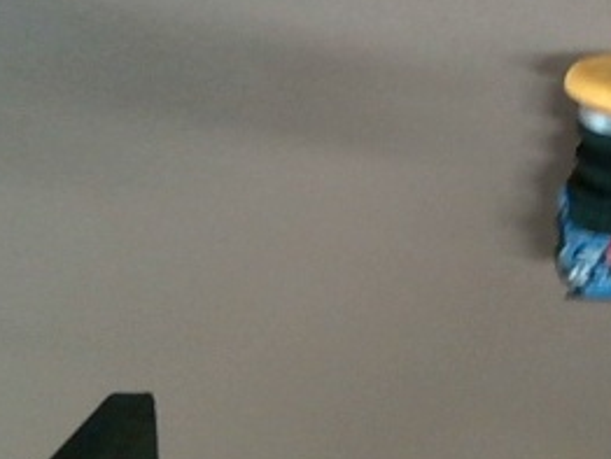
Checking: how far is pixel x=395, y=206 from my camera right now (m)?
0.327 metres
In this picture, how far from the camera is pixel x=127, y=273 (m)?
0.362 metres
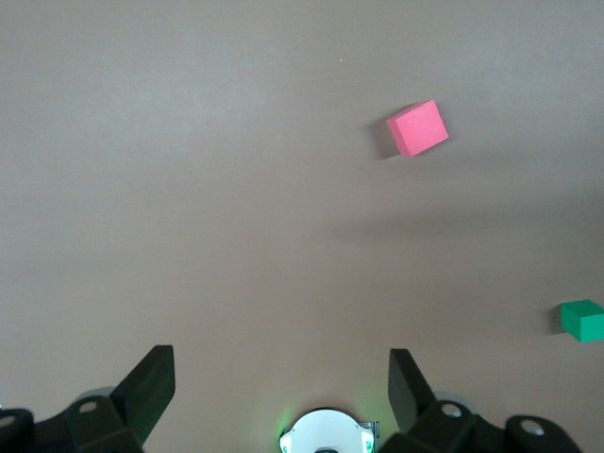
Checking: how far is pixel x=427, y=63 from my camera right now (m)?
0.551 metres
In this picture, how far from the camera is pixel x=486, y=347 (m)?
0.682 metres
